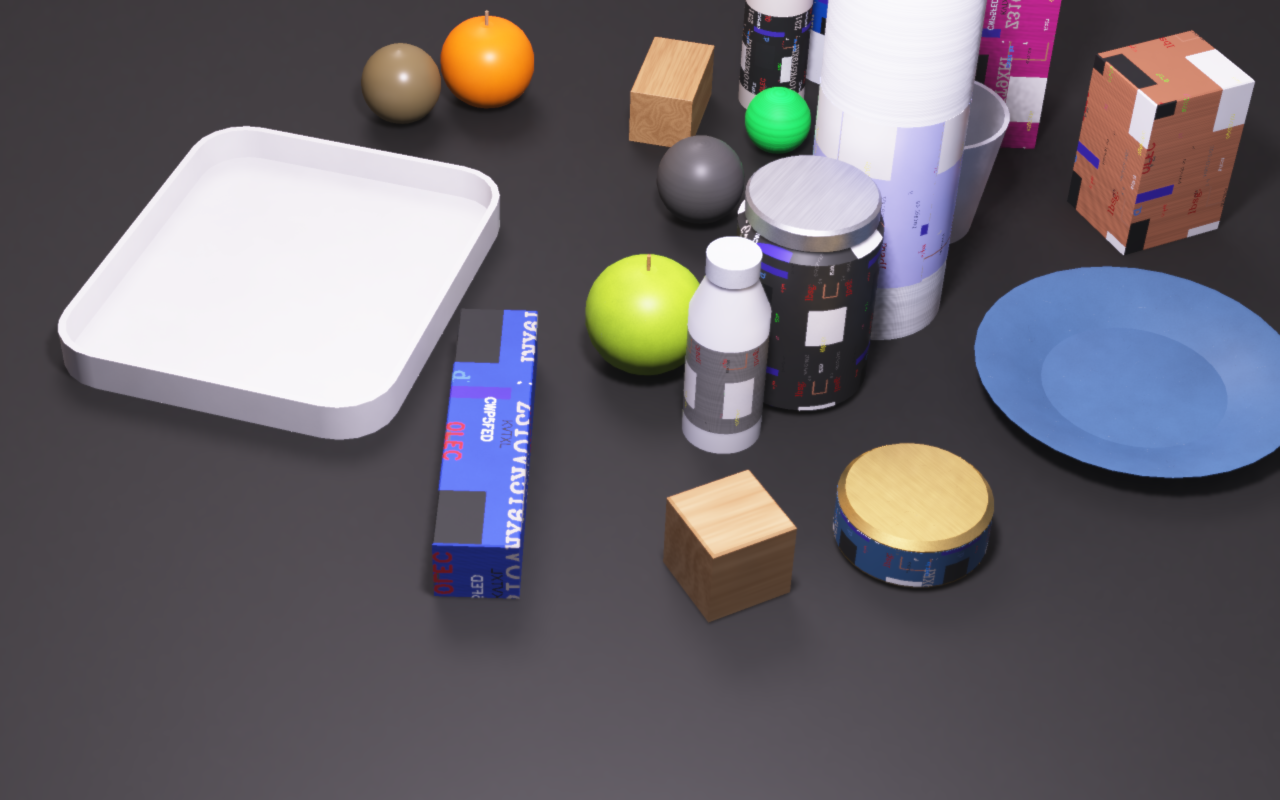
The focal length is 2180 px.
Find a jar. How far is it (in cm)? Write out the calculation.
Location: (815, 275)
Opposite edges: (792, 410), (817, 156)
Size in pixels = sqrt((817 - 792)**2 + (410 - 156)**2) = 255 px
Actual size ~ 14.7 cm
Distance = focal length * actual size / size in pixels = 2180 * 14.7 / 255 = 125.7 cm
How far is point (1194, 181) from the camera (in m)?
1.387
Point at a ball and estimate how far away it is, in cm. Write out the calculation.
Location: (700, 179)
Opposite edges: (701, 135), (701, 223)
Size in pixels = 223 - 135 = 88 px
Actual size ~ 5.6 cm
Distance = focal length * actual size / size in pixels = 2180 * 5.6 / 88 = 138.7 cm
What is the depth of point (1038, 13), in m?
1.421
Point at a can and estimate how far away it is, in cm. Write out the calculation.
Location: (913, 515)
Opposite edges: (836, 502), (990, 528)
Size in pixels = sqrt((990 - 836)**2 + (528 - 502)**2) = 156 px
Actual size ~ 8.3 cm
Distance = focal length * actual size / size in pixels = 2180 * 8.3 / 156 = 116.0 cm
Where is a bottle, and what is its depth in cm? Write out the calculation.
Location: (726, 350)
Opposite edges: (687, 342), (767, 348)
Size in pixels = sqrt((767 - 687)**2 + (348 - 342)**2) = 80 px
Actual size ~ 4.4 cm
Distance = focal length * actual size / size in pixels = 2180 * 4.4 / 80 = 119.9 cm
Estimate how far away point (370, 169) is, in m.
1.429
